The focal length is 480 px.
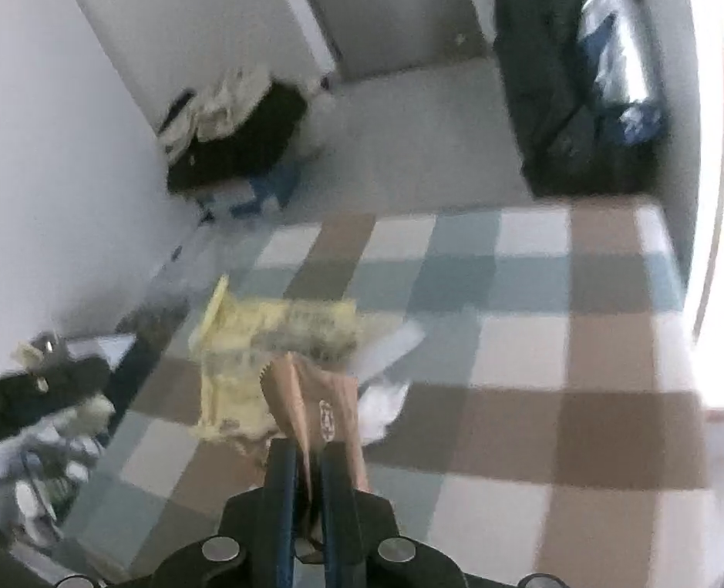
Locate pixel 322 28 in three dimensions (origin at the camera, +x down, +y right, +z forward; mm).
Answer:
(-1471, -179, 2339)

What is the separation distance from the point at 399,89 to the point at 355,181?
896mm

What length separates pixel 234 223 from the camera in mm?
1305

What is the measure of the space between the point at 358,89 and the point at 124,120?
1.40 m

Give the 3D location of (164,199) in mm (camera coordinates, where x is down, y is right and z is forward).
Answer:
(-311, -623, 1413)

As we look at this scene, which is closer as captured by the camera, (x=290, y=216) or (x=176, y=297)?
(x=176, y=297)

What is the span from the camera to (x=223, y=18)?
172.0cm

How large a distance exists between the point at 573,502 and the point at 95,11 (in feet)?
5.37

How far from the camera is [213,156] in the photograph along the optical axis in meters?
1.27

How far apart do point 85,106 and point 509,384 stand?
1349 millimetres

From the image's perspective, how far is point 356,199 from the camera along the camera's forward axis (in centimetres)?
144.2

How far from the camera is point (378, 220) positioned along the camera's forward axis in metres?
0.47

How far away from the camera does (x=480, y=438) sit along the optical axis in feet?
0.87

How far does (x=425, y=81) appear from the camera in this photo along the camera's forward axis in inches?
84.09

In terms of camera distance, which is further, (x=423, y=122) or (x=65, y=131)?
(x=423, y=122)

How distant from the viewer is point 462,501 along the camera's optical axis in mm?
241

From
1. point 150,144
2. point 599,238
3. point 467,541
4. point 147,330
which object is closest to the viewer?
point 467,541
